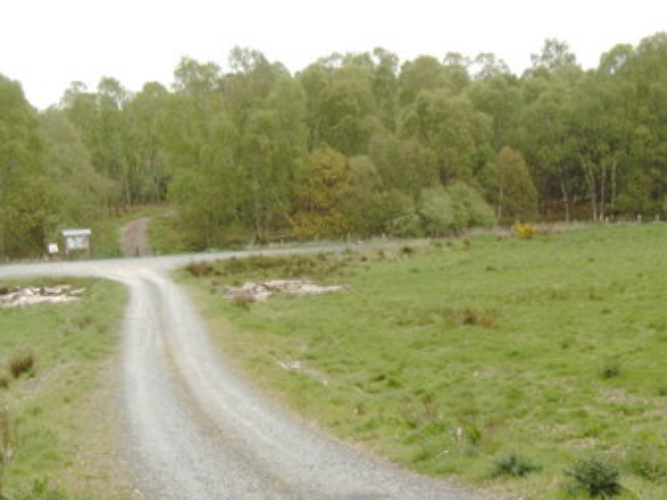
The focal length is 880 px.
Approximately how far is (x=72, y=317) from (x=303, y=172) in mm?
43502

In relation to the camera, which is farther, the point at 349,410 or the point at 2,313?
the point at 2,313

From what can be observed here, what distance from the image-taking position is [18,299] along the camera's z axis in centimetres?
4862

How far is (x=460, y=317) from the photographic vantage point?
1199 inches

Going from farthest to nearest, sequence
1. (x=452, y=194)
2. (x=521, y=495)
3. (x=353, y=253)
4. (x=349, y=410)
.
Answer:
(x=452, y=194), (x=353, y=253), (x=349, y=410), (x=521, y=495)

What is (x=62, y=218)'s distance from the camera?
257 ft

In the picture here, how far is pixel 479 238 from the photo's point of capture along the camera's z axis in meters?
69.8

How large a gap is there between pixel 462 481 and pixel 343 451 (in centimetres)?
328

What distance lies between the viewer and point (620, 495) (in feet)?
36.1

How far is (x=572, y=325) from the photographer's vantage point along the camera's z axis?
27.0 metres

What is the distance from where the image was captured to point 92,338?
32436 mm

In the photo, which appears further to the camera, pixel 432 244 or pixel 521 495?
pixel 432 244

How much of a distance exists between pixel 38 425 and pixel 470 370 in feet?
33.4

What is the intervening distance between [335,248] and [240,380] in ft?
142

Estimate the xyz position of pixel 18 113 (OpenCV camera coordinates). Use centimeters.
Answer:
(-2593, -1134, 7635)

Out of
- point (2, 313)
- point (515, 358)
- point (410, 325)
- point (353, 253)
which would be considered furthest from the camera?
point (353, 253)

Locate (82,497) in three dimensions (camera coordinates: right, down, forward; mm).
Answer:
(-3569, 3551, 13038)

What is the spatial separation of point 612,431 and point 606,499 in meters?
4.39

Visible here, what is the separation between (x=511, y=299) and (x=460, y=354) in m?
10.5

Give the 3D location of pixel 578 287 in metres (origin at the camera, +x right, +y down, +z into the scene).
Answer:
(10.08, 1.55, 35.28)

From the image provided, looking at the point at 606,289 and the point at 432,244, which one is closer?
the point at 606,289

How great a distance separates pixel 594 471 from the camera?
1135 cm

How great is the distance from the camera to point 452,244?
6512 centimetres
